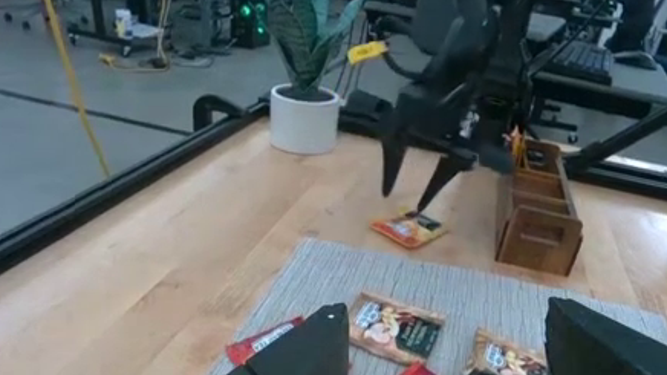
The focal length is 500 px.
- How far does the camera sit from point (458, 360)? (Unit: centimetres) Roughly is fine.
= 36
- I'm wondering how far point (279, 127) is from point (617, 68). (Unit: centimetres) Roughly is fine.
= 111
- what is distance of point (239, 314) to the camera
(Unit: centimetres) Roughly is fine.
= 39
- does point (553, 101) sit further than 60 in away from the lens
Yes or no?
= no
